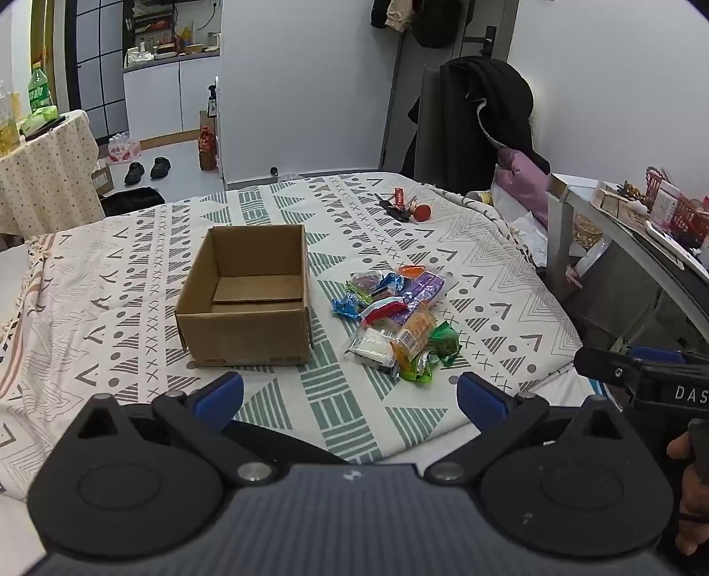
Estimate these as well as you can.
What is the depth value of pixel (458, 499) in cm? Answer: Pixel (458, 499) lies at roughly 4.9 cm from the camera.
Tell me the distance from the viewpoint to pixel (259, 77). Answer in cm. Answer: The depth of pixel (259, 77) is 134.2 cm.
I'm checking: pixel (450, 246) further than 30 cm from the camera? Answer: Yes
